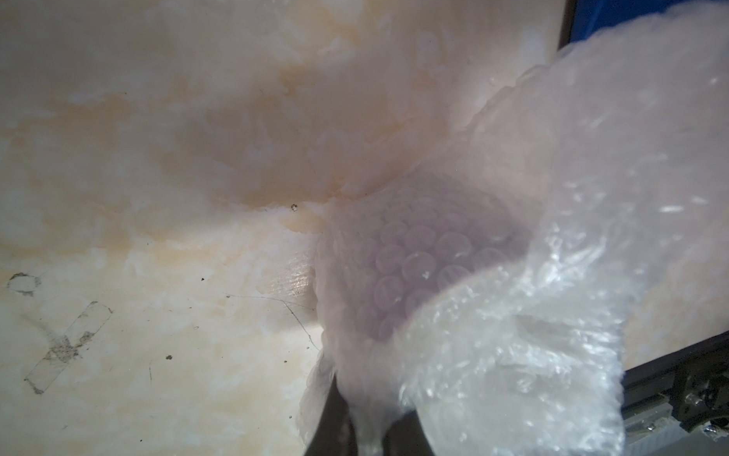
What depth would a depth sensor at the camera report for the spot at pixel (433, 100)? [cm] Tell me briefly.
14.8 centimeters or so.

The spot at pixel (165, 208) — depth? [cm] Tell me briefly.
Estimated at 13.7 centimeters.

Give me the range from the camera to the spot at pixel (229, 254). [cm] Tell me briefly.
Maybe 15.1 centimeters.

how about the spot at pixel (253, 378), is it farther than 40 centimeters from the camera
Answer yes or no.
No

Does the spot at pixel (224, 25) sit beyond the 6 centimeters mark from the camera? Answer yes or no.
Yes

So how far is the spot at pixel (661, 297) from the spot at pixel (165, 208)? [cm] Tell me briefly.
I get 39.3 centimeters.

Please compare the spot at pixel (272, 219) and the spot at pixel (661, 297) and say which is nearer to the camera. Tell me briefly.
The spot at pixel (272, 219) is the nearer one.

